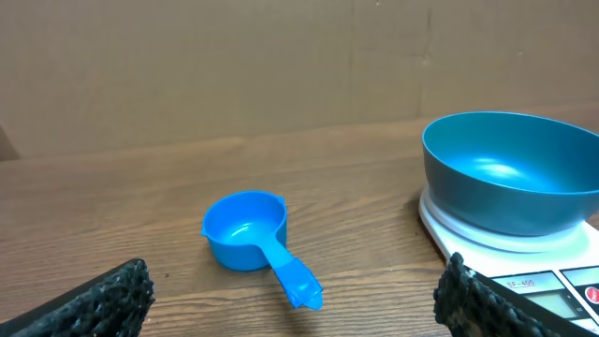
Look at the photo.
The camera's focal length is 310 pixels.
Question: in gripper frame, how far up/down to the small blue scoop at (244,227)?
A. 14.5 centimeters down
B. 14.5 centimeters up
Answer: A

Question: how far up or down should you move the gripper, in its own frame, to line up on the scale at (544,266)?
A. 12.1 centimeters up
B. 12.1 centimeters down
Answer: B

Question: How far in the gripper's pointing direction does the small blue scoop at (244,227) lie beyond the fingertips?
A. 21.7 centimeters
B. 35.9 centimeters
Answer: A

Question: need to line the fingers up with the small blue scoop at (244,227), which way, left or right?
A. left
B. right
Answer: A

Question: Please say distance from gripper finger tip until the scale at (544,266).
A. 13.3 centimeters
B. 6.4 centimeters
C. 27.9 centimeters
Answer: C

